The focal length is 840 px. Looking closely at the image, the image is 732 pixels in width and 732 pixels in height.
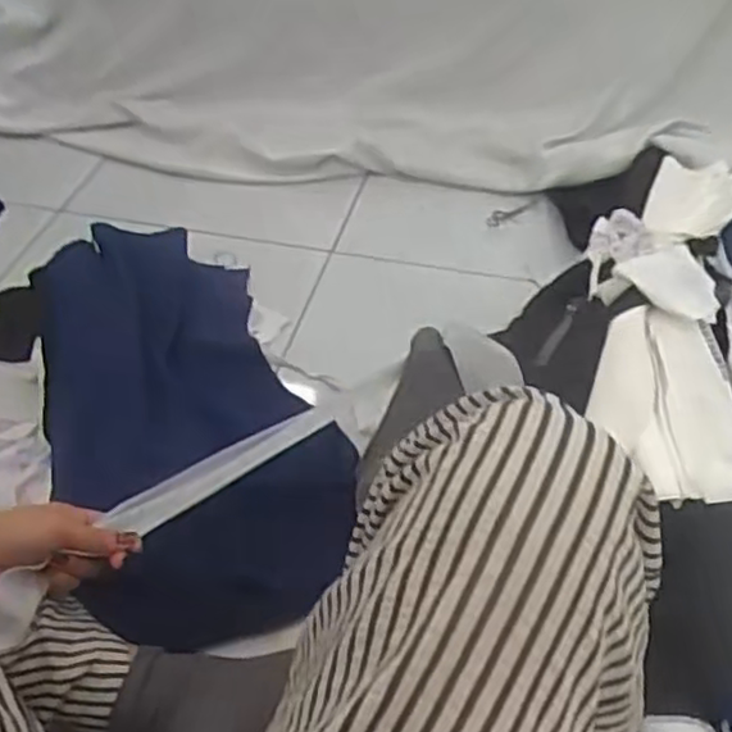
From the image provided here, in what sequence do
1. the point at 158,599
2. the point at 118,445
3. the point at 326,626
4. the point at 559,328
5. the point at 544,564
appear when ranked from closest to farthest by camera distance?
the point at 544,564
the point at 326,626
the point at 158,599
the point at 118,445
the point at 559,328

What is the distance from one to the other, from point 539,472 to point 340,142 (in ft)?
3.080

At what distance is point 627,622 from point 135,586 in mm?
468

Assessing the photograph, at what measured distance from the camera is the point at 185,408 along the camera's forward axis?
856mm

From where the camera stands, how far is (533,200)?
3.786 feet

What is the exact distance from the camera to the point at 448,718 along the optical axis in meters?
0.334

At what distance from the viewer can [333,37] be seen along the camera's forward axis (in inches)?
47.97

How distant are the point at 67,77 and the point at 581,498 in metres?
1.156

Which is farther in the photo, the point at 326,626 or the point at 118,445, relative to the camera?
the point at 118,445

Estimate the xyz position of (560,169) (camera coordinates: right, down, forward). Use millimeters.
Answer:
(271, -273, 1168)

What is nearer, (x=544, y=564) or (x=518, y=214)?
(x=544, y=564)

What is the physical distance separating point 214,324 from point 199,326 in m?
0.017

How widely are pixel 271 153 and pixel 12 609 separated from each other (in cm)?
76.6

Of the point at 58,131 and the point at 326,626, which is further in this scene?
the point at 58,131

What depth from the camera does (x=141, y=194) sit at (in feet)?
3.795

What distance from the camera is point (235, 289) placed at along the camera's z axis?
1035 mm

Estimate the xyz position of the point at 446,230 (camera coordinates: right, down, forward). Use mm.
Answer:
(106, -179, 1108)

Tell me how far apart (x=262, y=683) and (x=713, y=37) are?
1.081 m

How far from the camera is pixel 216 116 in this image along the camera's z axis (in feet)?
3.990

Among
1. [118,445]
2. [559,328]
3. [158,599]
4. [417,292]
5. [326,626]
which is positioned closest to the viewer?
[326,626]

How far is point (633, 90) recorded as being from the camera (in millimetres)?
1238

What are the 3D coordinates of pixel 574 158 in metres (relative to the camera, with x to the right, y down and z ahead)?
(0.291, -0.289, 1.167)

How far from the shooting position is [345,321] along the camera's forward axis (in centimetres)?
101.2
